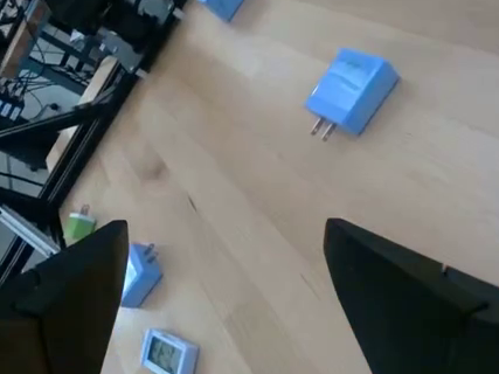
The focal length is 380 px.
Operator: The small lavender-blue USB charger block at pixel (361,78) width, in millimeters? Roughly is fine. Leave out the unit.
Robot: 48
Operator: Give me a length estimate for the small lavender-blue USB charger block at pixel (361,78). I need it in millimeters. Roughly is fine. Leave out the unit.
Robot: 73
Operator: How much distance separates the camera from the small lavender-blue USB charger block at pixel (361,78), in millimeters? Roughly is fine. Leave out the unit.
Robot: 280
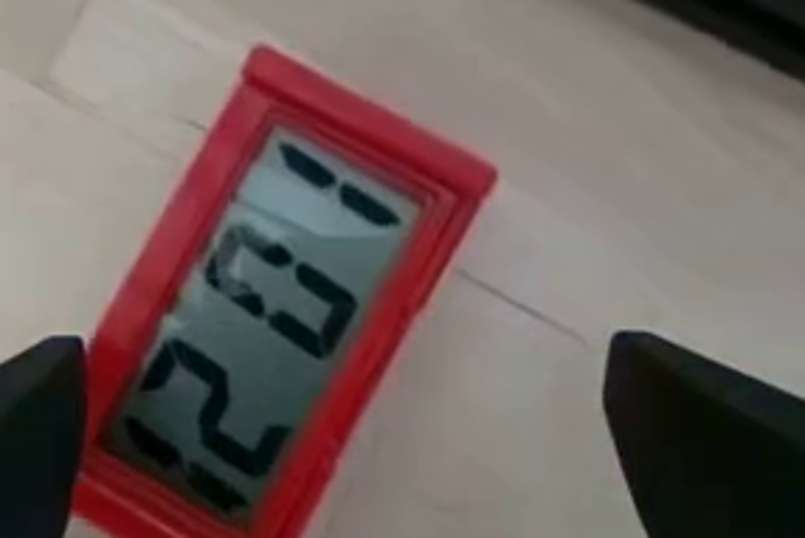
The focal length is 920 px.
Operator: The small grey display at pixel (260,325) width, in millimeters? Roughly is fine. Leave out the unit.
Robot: 22
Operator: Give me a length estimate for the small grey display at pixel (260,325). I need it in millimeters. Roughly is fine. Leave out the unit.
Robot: 46
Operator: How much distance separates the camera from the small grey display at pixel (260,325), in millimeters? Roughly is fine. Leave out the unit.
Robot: 115
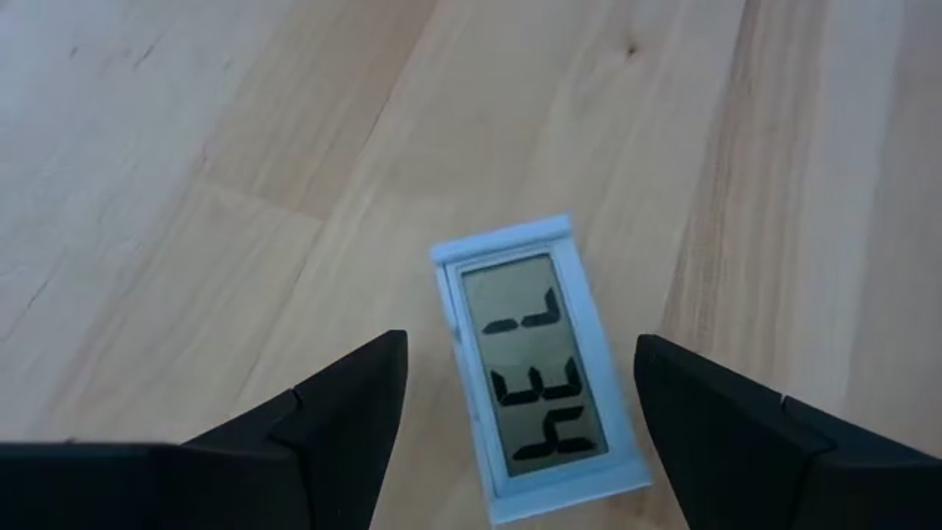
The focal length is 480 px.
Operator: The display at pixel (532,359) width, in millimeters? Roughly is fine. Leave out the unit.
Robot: 22
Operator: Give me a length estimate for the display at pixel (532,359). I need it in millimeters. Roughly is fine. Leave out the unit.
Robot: 46
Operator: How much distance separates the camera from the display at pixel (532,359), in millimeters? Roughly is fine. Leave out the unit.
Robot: 108
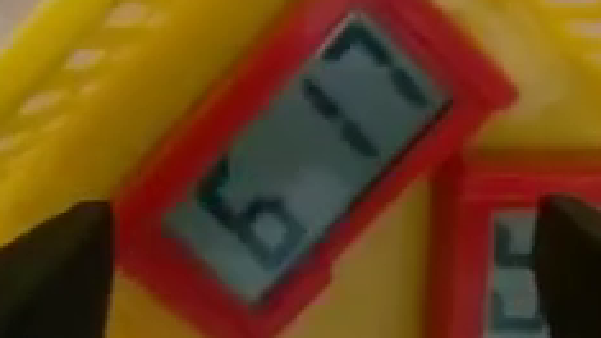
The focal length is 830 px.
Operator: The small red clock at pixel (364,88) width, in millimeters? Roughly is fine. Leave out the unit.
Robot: 32
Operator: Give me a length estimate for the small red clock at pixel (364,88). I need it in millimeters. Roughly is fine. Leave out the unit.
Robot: 62
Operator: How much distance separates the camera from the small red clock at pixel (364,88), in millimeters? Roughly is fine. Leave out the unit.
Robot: 128
